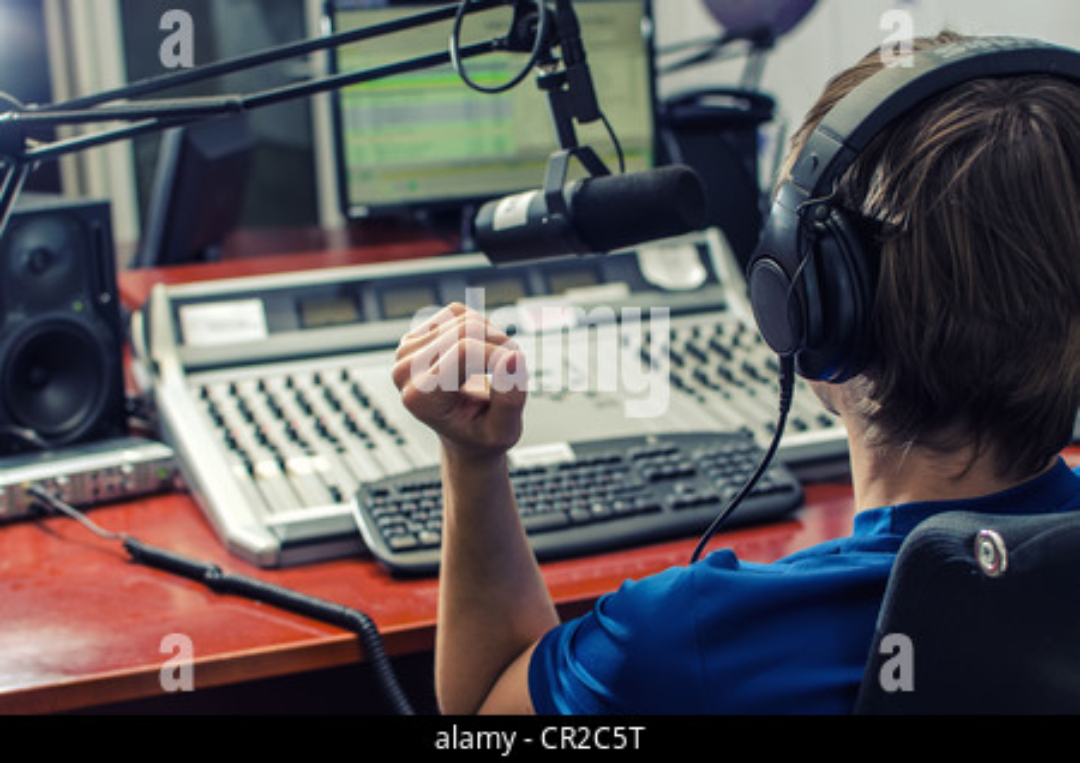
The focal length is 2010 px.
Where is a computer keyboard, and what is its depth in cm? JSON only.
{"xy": [586, 500], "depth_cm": 181.6}
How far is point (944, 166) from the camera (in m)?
1.294
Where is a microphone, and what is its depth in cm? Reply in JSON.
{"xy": [591, 214], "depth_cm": 151.1}
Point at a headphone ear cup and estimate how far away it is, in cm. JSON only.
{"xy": [836, 303], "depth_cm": 132.7}
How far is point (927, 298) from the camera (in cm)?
130.4
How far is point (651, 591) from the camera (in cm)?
134.6
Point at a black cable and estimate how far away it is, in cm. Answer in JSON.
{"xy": [255, 591], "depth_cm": 168.0}
